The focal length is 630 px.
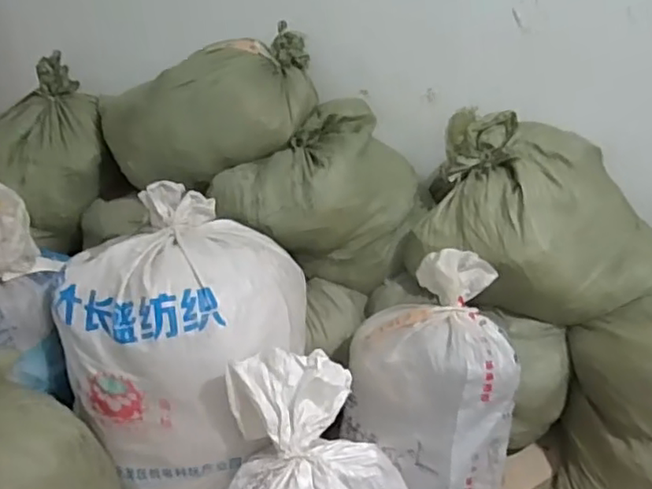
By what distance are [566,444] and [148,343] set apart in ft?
3.229

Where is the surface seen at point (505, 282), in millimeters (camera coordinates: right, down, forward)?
(384, 81, 1356)

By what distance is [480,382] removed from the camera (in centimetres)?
121.3

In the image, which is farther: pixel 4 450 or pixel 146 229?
pixel 146 229

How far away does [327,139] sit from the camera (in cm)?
157.8

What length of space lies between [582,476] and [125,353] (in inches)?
39.52

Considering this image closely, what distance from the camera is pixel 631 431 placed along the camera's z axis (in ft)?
4.238

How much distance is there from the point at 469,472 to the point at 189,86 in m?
1.055

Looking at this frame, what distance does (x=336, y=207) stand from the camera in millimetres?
1509

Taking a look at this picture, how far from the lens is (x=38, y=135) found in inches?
71.44

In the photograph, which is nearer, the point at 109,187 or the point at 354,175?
the point at 354,175

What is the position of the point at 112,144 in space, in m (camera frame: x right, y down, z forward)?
(-0.604, -0.283, 1.786)

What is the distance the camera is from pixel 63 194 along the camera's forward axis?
1830 millimetres

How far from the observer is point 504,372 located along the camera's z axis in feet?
4.019

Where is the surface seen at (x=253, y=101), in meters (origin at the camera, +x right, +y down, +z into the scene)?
(-0.176, -0.345, 1.526)

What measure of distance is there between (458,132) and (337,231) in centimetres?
38.9

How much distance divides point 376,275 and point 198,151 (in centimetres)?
54.3

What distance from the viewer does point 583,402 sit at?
142.2cm

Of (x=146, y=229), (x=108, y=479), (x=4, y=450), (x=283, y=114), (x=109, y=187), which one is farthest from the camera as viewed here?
(x=109, y=187)

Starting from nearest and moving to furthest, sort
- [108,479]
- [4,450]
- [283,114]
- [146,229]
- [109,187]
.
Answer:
[4,450] → [108,479] → [146,229] → [283,114] → [109,187]

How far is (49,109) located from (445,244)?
4.035 feet

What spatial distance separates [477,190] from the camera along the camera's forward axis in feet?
4.765
